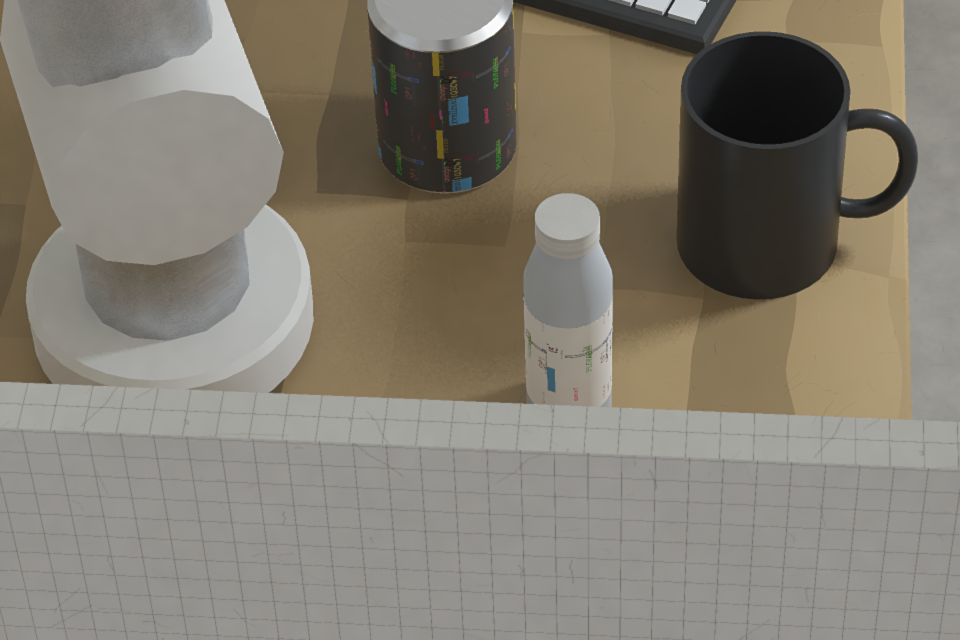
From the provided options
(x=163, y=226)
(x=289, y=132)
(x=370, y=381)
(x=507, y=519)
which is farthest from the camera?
(x=289, y=132)

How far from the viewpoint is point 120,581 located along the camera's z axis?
1079 mm

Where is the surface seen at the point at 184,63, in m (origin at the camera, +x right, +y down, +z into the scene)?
(-0.133, -0.115, 1.379)

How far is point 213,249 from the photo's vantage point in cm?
147.7

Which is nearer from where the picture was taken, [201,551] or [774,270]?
[201,551]

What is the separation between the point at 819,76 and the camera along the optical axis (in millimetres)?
1535

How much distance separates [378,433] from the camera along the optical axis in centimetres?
101.4

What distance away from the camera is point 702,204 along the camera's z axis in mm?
1528

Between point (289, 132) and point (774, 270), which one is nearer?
point (774, 270)

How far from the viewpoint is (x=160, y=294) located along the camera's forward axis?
1481mm

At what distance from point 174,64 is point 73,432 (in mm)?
387

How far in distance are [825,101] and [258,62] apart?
331mm

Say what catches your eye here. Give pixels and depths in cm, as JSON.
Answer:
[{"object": "can", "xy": [444, 90], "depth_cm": 155.5}, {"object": "mug", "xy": [772, 191], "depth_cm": 150.2}]

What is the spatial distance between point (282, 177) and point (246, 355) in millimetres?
160

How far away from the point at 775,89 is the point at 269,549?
0.582 meters

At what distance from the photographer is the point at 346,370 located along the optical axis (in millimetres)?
1536

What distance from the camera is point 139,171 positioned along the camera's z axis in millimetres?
1392

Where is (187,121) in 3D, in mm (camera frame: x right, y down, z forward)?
(-131, -89, 1379)
